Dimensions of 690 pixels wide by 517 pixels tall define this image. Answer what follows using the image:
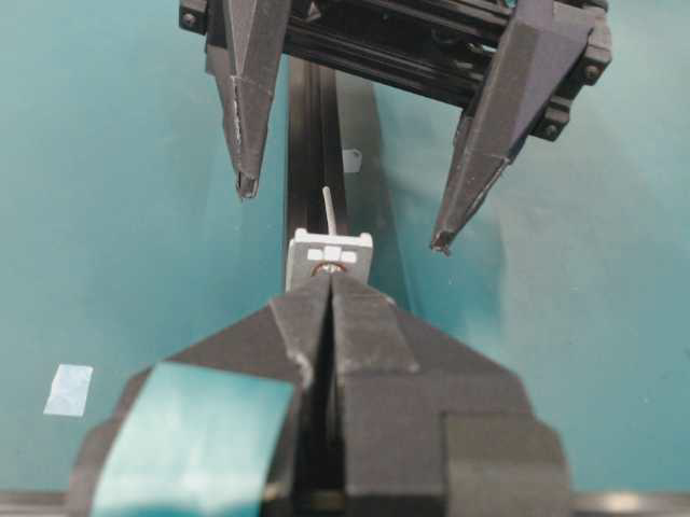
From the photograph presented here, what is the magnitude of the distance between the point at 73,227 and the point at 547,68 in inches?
6.66

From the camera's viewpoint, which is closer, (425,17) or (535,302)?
(425,17)

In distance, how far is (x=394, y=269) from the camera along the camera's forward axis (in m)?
0.259

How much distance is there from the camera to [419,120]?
337 mm

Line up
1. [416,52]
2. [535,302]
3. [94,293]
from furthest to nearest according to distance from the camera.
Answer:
1. [535,302]
2. [94,293]
3. [416,52]

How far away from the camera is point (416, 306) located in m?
0.247

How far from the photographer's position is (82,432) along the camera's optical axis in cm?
19.3

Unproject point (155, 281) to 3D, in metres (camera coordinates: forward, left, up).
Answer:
(0.238, 0.063, -0.005)

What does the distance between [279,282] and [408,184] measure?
0.084 metres

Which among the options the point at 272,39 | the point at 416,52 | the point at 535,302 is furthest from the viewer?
the point at 535,302

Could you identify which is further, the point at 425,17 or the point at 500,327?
the point at 500,327

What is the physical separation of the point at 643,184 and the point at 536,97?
6.75 inches

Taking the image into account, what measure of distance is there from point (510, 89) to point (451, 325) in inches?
3.64

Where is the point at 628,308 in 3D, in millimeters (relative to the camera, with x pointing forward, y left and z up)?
(260, -107, -15)

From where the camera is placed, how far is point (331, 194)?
22.3 cm

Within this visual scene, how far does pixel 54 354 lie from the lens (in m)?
0.210

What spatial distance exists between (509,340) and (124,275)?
133 millimetres

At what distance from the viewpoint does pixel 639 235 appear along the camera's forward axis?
0.963 ft

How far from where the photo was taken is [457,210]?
0.172 m

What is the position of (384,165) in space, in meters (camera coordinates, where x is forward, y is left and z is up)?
(0.307, -0.019, 0.045)

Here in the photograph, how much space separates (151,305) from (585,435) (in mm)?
144

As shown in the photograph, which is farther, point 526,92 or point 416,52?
point 416,52

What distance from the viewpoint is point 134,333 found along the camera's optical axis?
0.220 m
